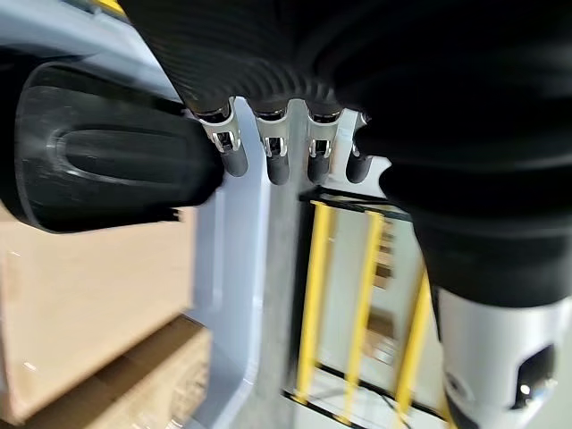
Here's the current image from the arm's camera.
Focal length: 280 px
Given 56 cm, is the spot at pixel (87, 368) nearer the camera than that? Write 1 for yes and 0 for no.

1

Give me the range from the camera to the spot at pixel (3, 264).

21.0 cm.

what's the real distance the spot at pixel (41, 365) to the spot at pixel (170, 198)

19.8 cm.

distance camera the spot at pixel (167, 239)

37.5 cm.

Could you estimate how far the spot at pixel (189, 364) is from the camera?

41.8 cm.

